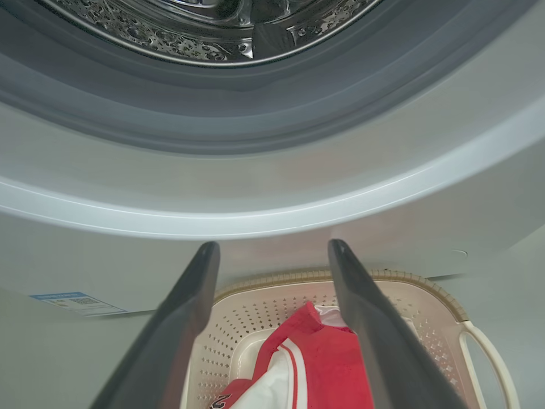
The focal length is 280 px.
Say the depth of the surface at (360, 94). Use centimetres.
16.8 centimeters

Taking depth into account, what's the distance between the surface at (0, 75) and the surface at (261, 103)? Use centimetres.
14.4 centimeters

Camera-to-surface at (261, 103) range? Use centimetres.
17.2 centimeters

